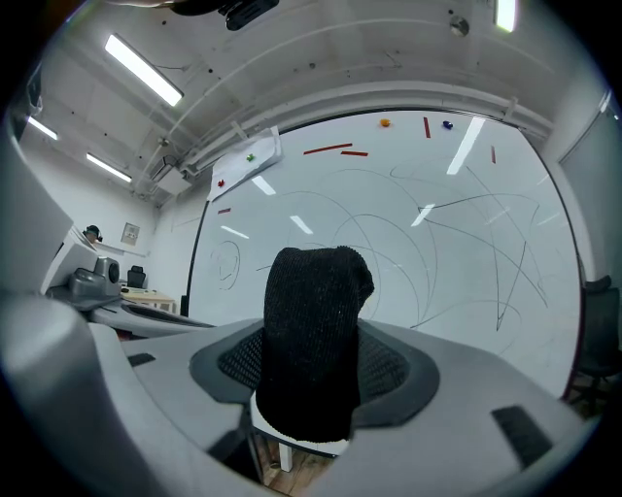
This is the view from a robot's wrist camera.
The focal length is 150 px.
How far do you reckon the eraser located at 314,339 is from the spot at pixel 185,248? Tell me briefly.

Roughly 3076 millimeters.

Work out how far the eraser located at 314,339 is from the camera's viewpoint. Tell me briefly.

81 millimeters.

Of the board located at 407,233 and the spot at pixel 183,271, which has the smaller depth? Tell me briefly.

Going with the board located at 407,233.

